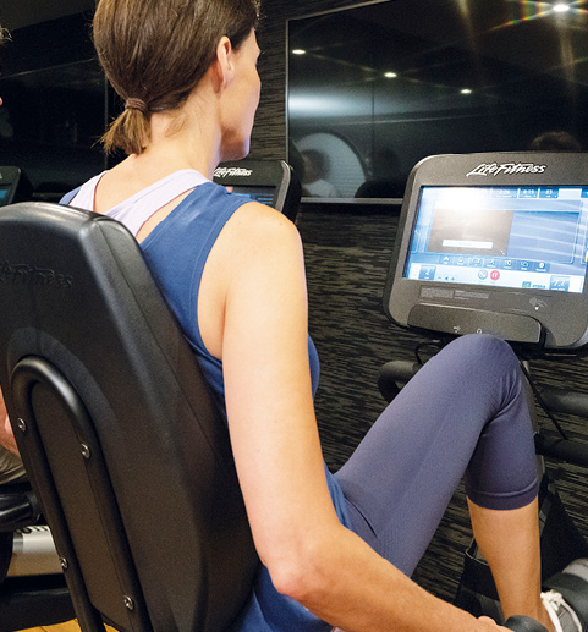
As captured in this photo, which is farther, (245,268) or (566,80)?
(566,80)

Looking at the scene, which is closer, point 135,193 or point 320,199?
point 135,193

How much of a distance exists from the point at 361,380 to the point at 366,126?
95cm

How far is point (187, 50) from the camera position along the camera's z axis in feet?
3.33

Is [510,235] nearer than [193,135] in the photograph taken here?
No

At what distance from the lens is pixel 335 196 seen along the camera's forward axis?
9.82ft

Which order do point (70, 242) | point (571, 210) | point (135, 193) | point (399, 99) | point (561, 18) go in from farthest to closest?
point (399, 99) > point (561, 18) > point (571, 210) > point (135, 193) > point (70, 242)

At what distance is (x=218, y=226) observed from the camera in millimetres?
889

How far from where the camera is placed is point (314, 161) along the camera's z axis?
305cm

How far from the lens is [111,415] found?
87 cm

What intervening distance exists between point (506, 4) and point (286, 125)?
1022 mm

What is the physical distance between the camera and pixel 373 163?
285 centimetres

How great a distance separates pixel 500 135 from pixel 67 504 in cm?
195

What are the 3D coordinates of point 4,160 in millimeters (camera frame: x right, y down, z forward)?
(-1356, -726, 3576)

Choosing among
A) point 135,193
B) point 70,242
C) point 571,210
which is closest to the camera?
point 70,242

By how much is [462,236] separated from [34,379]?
101 cm

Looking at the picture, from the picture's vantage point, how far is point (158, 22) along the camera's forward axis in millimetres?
1000

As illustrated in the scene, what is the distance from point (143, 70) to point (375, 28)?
1.98 meters

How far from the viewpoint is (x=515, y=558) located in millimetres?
1227

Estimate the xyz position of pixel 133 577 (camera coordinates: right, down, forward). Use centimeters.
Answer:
(-19, 31, 92)

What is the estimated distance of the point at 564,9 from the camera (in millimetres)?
2258

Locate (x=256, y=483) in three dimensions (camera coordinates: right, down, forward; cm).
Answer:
(-4, 18, 82)

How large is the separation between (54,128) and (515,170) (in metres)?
2.66
